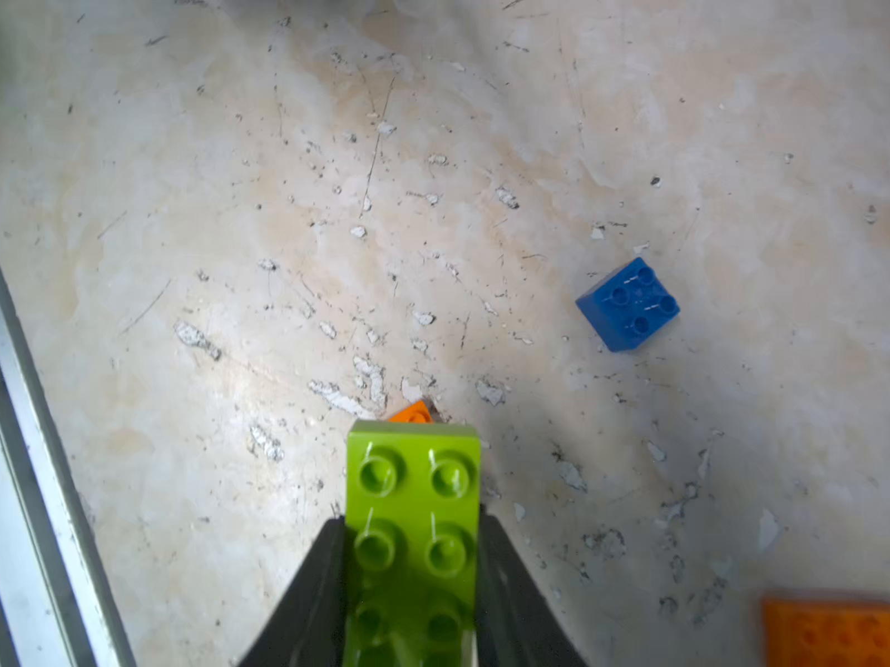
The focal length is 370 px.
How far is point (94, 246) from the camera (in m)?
0.198
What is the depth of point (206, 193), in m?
0.203
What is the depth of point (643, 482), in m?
0.186
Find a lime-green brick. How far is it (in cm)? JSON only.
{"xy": [410, 464], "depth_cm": 8.3}
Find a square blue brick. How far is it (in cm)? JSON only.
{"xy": [629, 307], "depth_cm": 17.7}
